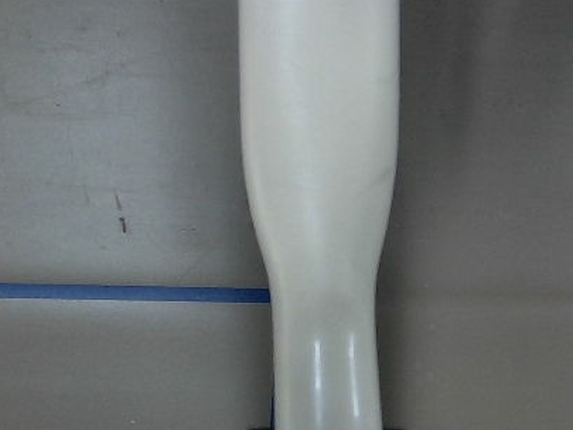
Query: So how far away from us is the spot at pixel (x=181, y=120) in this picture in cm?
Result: Around 39 cm.
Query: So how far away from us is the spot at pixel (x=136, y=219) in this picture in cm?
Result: Around 40 cm.
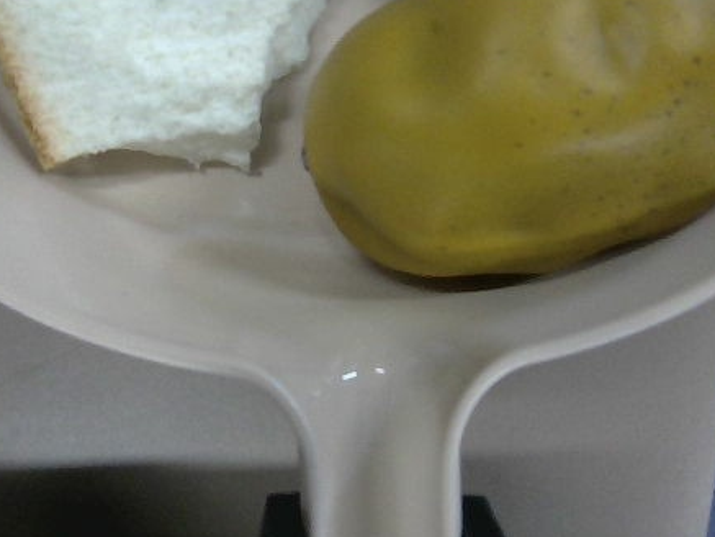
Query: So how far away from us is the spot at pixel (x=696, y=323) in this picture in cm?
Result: Around 23 cm.
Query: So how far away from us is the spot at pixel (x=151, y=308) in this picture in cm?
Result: Around 18 cm.
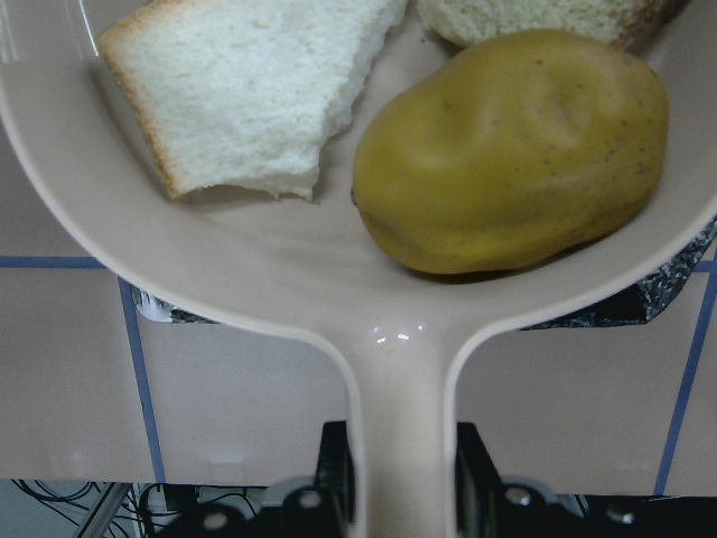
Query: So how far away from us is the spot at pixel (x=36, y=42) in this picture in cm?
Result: Around 17 cm.
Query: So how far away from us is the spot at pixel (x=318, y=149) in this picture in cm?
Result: Around 19 cm.
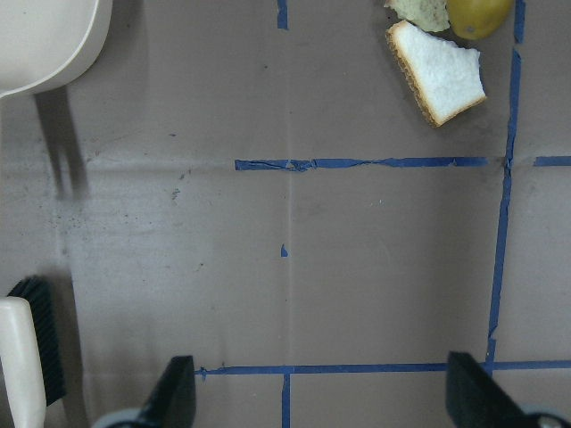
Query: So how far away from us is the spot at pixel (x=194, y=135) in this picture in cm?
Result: Around 43 cm.
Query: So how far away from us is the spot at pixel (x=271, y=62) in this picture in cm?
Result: Around 42 cm.
